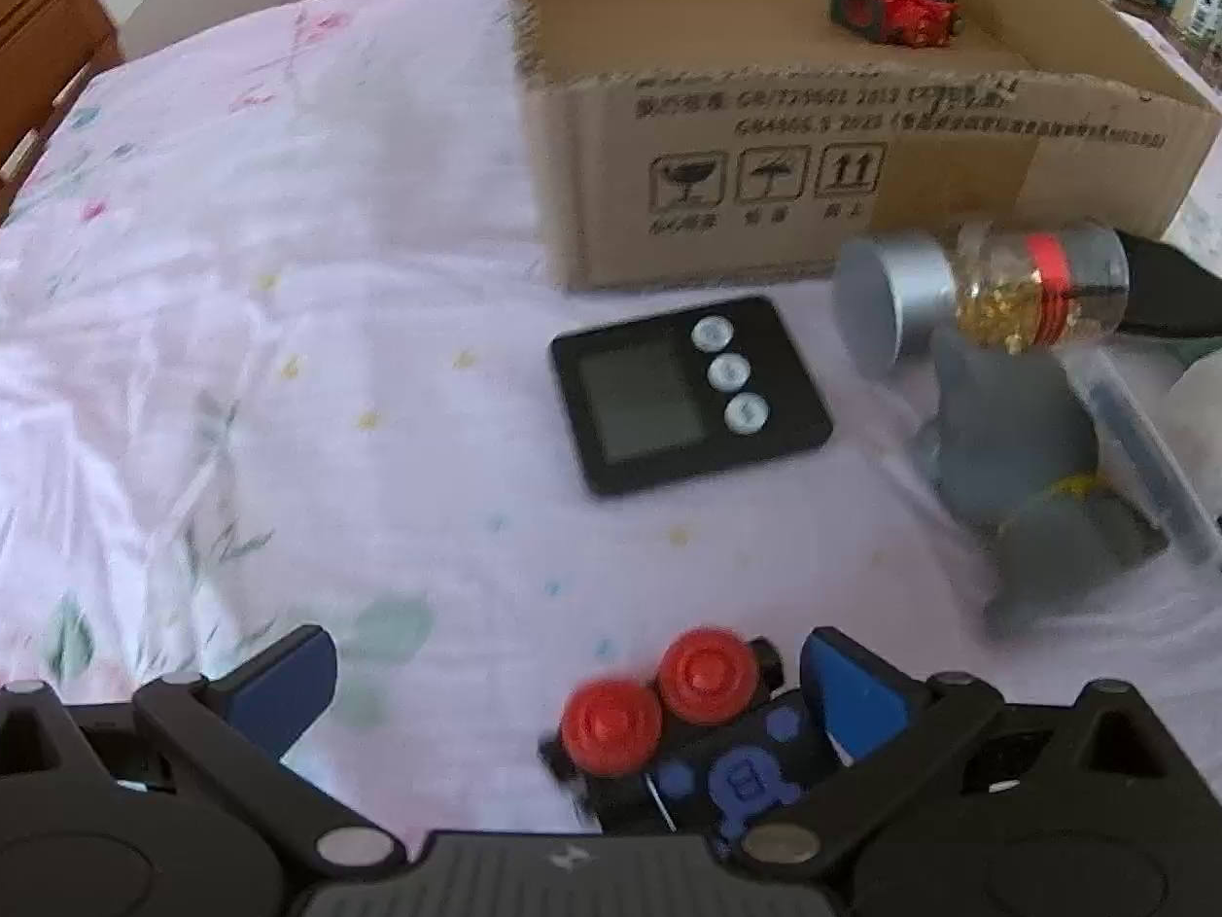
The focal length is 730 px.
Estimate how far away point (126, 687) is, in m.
0.161
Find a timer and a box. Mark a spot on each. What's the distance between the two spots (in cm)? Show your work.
Timer: at (683, 391), depth: about 18.9 cm
Box: at (868, 189), depth: about 18.5 cm
Offset in the image plane: about 8.2 cm
Depth offset = 18.9 - 18.5 = 0.4 cm
Total distance = sqrt(offset in the image plane^2 + depth offset^2) = sqrt(8.2^2 + 0.4^2) = 8.2 cm
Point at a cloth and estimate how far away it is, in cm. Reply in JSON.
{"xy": [207, 315], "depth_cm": 22.1}
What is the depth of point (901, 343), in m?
0.172
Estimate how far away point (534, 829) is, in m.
0.145
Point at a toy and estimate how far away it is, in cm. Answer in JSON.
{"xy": [674, 731], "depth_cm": 12.7}
